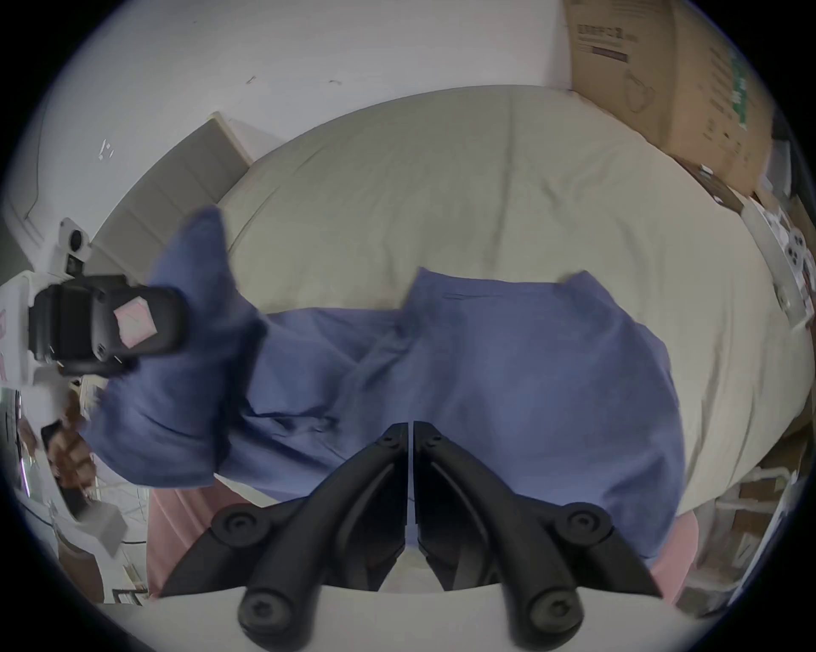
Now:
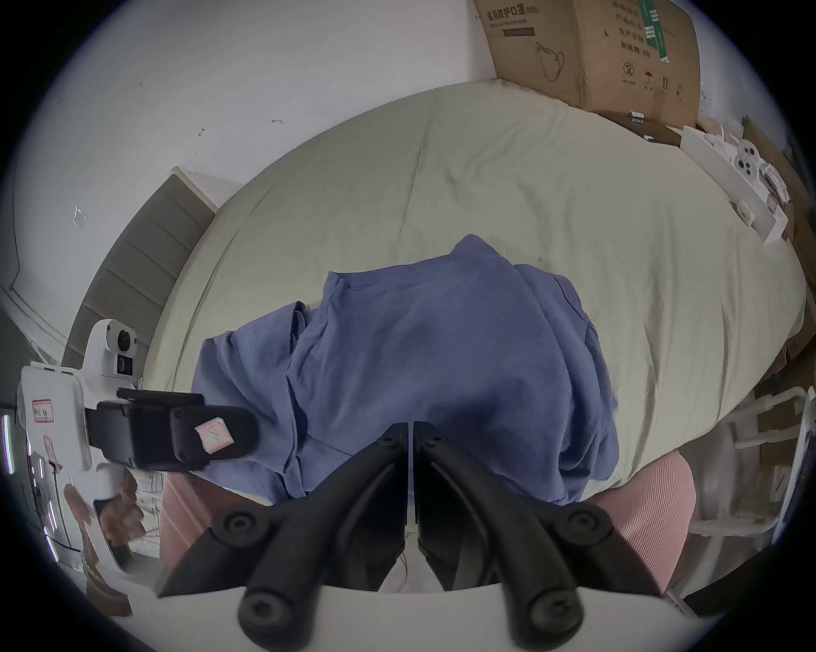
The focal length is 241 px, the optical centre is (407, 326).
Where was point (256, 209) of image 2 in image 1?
[302, 168]
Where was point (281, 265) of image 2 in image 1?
[336, 239]
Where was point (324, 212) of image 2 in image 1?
[394, 189]
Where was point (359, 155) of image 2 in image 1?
[433, 136]
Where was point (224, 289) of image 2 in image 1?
[257, 251]
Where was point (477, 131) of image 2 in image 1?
[567, 145]
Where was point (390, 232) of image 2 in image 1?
[483, 235]
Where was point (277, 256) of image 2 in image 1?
[330, 227]
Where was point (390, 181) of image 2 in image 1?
[478, 174]
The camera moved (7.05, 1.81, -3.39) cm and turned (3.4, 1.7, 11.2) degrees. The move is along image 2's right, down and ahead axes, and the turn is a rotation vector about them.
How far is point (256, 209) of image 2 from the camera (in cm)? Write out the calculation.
In image 1: (302, 168)
Lens distortion: too large to triangulate
Depth by eye ≈ 52.5 cm
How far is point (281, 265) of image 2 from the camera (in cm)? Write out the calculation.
In image 1: (336, 239)
Lens distortion: too large to triangulate
Depth by eye ≈ 31.7 cm
